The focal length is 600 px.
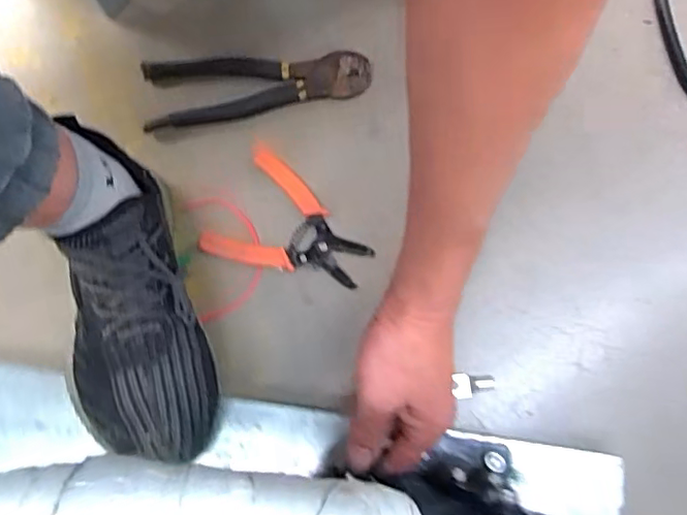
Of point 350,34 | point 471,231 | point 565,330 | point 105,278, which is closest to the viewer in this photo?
point 471,231

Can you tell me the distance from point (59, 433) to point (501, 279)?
401 millimetres

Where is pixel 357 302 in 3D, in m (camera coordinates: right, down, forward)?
(0.013, 0.041, 0.543)

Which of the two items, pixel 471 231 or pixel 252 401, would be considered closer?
pixel 471 231

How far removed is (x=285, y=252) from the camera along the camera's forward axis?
1.796 feet

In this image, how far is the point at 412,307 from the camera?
361 mm

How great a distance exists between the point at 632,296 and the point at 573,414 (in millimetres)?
129

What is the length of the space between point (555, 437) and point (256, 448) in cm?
25.3

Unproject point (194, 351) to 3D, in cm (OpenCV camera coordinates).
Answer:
(-11.4, 7.2, 46.1)

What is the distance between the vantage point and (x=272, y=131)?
22.88 inches

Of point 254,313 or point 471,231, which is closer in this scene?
point 471,231

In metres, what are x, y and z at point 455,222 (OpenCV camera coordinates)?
(0.061, -0.019, 0.324)

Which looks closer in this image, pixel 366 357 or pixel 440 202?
pixel 440 202

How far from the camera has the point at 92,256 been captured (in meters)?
0.443

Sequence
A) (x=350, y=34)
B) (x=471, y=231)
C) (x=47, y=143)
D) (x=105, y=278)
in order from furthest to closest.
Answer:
(x=350, y=34) → (x=105, y=278) → (x=47, y=143) → (x=471, y=231)

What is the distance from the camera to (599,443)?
51.3 centimetres

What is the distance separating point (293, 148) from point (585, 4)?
0.372m

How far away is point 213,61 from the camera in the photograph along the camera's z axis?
1.979 feet

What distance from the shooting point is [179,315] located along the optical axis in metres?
0.460

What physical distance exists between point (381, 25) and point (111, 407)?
0.428 meters

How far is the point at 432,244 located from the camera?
339 mm

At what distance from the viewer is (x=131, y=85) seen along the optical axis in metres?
0.588

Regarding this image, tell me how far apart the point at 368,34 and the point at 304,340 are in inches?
12.32
